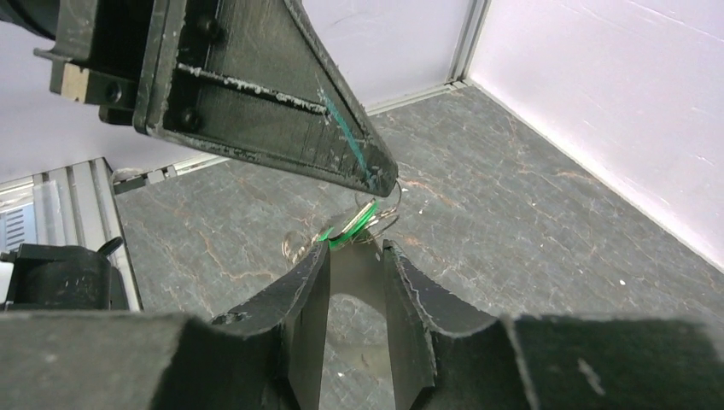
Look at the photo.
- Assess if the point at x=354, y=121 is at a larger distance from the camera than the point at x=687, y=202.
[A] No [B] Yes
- [A] No
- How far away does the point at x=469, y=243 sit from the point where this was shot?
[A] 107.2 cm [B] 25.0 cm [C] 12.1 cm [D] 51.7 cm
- [D] 51.7 cm
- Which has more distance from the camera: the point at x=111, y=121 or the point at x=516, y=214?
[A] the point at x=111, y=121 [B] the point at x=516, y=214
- [B] the point at x=516, y=214
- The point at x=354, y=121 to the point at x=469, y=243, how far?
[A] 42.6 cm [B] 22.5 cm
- [A] 42.6 cm
